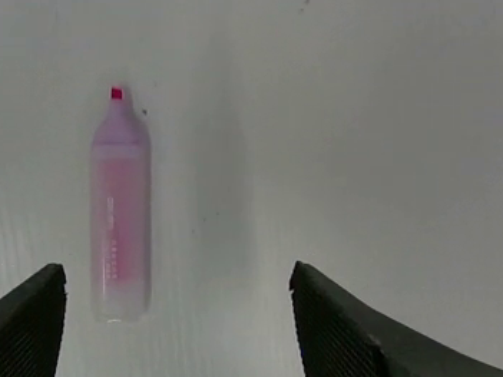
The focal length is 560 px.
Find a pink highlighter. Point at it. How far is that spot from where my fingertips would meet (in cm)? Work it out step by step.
Where the fingertips would meet: pixel (176, 277), depth: about 14.9 cm
Pink highlighter: pixel (121, 205), depth: about 25.6 cm
Forward = object depth - fingertip depth = 25.6 - 14.9 = 10.7 cm
Right of the fingertips: about -2.7 cm
Down from the fingertips: about -1.8 cm
Distance = sqrt(forward^2 + right^2 + down^2) = sqrt(10.7^2 + (-2.7)^2 + (-1.8)^2) = 11.2 cm
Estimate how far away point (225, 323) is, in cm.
25.9
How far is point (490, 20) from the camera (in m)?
0.253
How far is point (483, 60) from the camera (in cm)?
25.4
